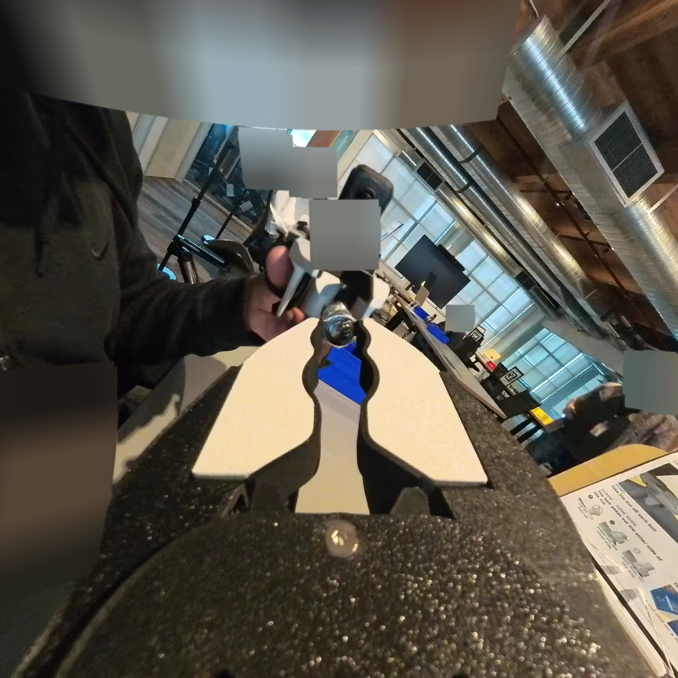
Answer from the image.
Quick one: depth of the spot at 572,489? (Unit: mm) 533
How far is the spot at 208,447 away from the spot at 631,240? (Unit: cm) 389.0
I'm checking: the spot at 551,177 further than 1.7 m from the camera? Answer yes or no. yes
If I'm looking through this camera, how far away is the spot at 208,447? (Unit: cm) 6.7
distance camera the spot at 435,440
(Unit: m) 0.069
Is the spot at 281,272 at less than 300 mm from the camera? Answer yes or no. yes
